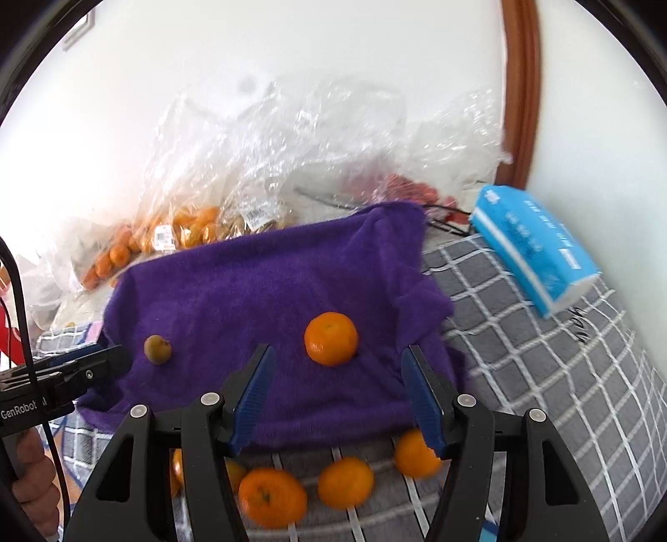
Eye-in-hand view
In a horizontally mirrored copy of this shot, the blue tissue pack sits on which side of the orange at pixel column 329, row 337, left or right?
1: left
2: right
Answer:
1
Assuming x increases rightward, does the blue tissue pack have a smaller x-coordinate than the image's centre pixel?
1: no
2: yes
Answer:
1
